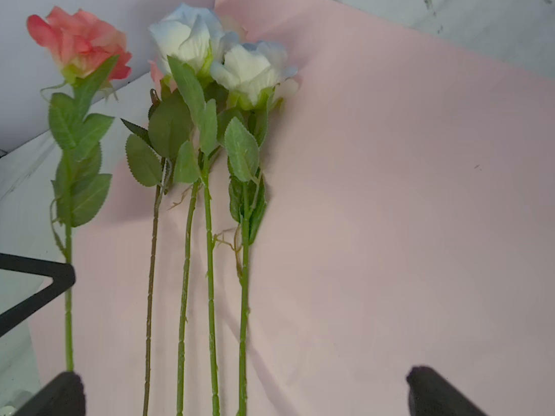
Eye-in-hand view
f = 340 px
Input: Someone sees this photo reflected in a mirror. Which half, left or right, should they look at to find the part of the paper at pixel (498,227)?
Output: left
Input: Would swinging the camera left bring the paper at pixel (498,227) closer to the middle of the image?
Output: no
